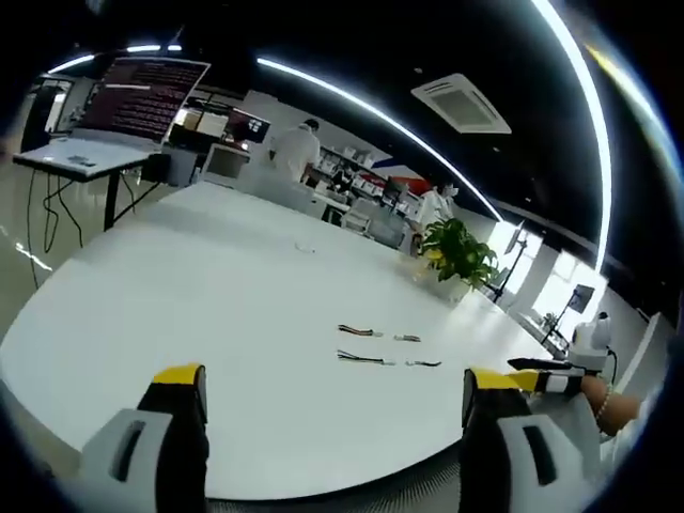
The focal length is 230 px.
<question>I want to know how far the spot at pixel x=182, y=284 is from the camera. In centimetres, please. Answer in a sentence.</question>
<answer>Measured from the camera, the spot at pixel x=182, y=284 is 27.0 cm away.</answer>
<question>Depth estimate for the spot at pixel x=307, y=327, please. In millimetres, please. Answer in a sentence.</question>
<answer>Measured from the camera, the spot at pixel x=307, y=327 is 331 mm away.</answer>
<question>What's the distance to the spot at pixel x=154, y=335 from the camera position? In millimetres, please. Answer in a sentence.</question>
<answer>Seen from the camera, the spot at pixel x=154, y=335 lies at a depth of 174 mm.</answer>
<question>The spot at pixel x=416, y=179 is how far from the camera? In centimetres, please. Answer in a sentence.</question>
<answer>The spot at pixel x=416, y=179 lies at roughly 605.4 cm from the camera.</answer>
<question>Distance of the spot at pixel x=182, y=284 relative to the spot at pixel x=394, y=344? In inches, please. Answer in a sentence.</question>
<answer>The distance separating the spot at pixel x=394, y=344 and the spot at pixel x=182, y=284 is roughly 14.6 in.</answer>
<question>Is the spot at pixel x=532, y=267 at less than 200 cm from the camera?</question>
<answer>Nope.</answer>
